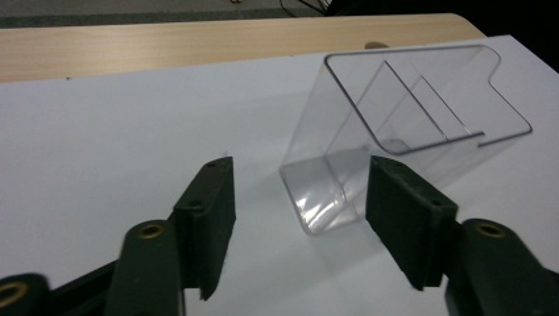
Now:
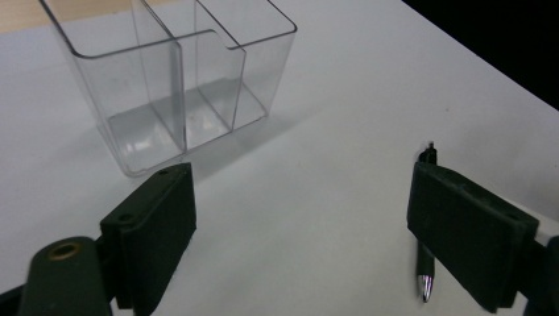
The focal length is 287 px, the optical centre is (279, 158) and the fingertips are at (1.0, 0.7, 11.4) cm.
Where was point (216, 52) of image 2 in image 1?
[468, 149]
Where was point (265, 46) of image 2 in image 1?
[500, 144]
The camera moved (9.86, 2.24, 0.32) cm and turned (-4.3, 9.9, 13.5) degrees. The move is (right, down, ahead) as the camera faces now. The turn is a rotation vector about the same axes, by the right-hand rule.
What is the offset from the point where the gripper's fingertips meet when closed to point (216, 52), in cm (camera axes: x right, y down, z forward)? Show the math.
In image 1: (468, 149)
Lens distortion: small
Without the rotation = (468, 149) rotated by (4.3, -9.9, -13.5) degrees = (397, 94)
Disparity in x = 397 − 216 = 181 px
Pixels from centre = 397 − 279 = 118 px
Depth = (focal length × move right − pixels from centre × move ahead) ÷ disparity = (287 × 9.86 − 118 × 0.32) ÷ 181 = (2829.82 − 37.76) ÷ 181 = 2792.06 ÷ 181 = 15.4 cm
Right of the camera = (x − centre x) × depth ÷ focal length = (216 − 279) × 15.4 ÷ 287 = -3.4 cm
Down from the camera = (y − centre y) × depth ÷ focal length = (52 − 158) × 15.4 ÷ 287 = -5.7 cm
From the fingertips = (right, down, depth) − fingertips = (-3.4, -5.7, 15.4) − (1.0, 0.7, 11.4) = (-4.4, -6.4, 4.0) cm
Between the fingers? no
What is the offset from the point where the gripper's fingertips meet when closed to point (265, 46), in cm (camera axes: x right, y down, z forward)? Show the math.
In image 1: (500, 144)
Lens distortion: small
Without the rotation = (500, 144) rotated by (4.3, -9.9, -13.5) degrees = (422, 84)
Disparity in x = 422 − 265 = 157 px
Pixels from centre = 422 − 279 = 143 px
Depth = (focal length × move right − pixels from centre × move ahead) ÷ disparity = (287 × 9.86 − 143 × 0.32) ÷ 157 = (2829.82 − 45.76) ÷ 157 = 2784.06 ÷ 157 = 17.7 cm
Right of the camera = (x − centre x) × depth ÷ focal length = (265 − 279) × 17.7 ÷ 287 = -0.9 cm
Down from the camera = (y − centre y) × depth ÷ focal length = (46 − 158) × 17.7 ÷ 287 = -6.9 cm
From the fingertips = (right, down, depth) − fingertips = (-0.9, -6.9, 17.7) − (1.0, 0.7, 11.4) = (-1.9, -7.6, 6.3) cm
Between the fingers? no
